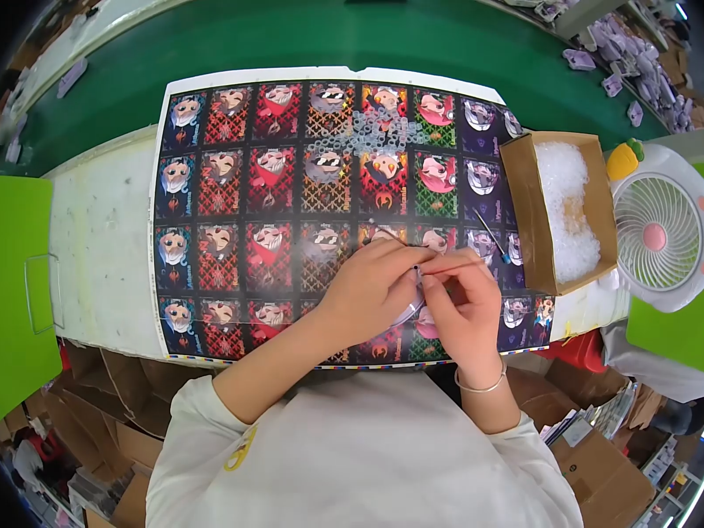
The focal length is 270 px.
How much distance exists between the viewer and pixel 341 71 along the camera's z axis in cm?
28.4

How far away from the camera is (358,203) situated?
0.31 m

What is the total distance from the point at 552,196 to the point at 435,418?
12.87 inches

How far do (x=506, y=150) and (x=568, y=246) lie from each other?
0.542 feet

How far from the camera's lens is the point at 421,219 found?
0.31 metres

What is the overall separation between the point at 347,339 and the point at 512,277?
24.2cm

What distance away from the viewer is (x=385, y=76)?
0.942 feet

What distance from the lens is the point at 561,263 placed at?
0.28 meters

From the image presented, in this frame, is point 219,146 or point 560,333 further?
point 560,333

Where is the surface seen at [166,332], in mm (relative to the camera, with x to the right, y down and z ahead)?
(-260, 93, 303)

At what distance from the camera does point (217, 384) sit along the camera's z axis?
0.27m

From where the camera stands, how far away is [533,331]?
33.2 centimetres

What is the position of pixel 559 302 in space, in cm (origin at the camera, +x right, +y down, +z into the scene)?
(32.5, 5.9, 33.0)

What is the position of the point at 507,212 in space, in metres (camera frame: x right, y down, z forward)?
(0.208, -0.071, 0.316)

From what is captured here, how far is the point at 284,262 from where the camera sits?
1.015 ft

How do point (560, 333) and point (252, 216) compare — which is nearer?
point (252, 216)

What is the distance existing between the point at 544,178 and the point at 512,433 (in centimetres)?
34.1

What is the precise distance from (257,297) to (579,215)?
19.36 inches

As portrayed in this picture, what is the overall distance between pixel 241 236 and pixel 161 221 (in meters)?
0.12

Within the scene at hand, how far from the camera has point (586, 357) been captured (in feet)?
2.12

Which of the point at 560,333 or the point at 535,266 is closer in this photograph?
the point at 535,266
